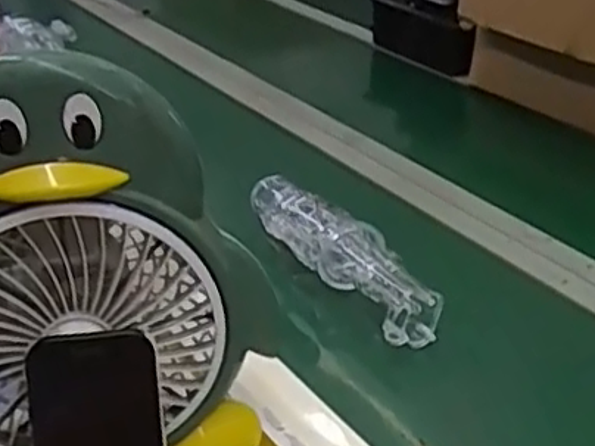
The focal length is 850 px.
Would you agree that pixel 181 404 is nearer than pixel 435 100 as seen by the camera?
Yes

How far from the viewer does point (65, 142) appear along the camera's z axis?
0.521 metres

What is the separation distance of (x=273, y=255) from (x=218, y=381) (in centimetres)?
36.0

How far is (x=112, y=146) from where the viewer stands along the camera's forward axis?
1.732 feet

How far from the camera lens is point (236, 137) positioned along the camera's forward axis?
4.785 ft

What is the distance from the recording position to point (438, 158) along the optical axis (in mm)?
1601

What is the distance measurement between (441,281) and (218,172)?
58.2cm

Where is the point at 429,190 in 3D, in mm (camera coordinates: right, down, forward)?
(172, -42, 1096)

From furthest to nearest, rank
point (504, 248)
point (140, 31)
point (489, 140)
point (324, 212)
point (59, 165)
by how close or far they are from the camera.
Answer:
point (140, 31)
point (489, 140)
point (504, 248)
point (324, 212)
point (59, 165)

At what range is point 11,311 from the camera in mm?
546

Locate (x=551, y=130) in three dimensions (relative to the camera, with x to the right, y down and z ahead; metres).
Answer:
(0.401, -0.147, 1.317)

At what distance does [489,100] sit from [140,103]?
3.293 feet

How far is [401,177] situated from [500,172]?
1.199 feet

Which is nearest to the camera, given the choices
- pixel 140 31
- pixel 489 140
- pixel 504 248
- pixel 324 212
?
pixel 324 212

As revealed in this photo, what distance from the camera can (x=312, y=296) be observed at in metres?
0.897

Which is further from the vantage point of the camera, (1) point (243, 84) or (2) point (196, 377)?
(1) point (243, 84)

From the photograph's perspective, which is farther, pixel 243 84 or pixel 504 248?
pixel 243 84

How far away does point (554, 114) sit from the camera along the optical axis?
1.294m

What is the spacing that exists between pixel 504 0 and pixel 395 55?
38.3 centimetres

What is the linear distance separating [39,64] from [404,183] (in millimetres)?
678

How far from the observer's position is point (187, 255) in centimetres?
56.4

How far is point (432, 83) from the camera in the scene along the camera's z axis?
1538mm

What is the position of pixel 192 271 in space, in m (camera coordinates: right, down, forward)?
(-0.068, 0.033, 0.570)
